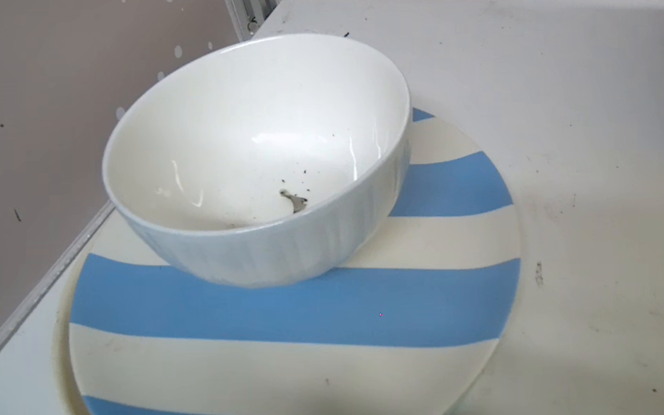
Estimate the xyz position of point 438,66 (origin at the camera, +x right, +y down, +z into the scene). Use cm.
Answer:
(7.6, -9.3, 32.8)

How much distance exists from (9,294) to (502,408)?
305 millimetres

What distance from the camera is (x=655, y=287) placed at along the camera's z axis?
7.53 inches

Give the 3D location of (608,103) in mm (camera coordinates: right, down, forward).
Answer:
(167, -58, 270)

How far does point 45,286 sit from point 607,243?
341mm

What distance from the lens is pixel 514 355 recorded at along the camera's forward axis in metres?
0.187

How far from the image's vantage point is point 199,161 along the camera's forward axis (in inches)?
9.01

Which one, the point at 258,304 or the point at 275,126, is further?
the point at 275,126

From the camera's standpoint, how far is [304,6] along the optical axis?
43.0 cm

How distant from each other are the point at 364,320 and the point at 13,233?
248 mm

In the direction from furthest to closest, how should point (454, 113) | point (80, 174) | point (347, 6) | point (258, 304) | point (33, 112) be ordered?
1. point (347, 6)
2. point (80, 174)
3. point (33, 112)
4. point (454, 113)
5. point (258, 304)

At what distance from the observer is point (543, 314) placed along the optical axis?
0.195 meters

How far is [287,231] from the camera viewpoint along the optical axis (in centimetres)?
15.3

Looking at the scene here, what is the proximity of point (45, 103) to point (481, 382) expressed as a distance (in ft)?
1.024

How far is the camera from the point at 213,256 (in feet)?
0.537

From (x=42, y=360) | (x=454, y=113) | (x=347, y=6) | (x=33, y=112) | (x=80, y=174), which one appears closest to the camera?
(x=42, y=360)

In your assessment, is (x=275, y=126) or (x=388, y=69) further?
(x=275, y=126)

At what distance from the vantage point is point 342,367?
18.6 cm

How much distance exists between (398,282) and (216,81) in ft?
0.397

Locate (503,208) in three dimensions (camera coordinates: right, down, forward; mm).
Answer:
(80, 0, 214)

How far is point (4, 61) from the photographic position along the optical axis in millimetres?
305

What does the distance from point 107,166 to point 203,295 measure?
0.221ft

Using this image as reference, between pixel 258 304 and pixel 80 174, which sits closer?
pixel 258 304
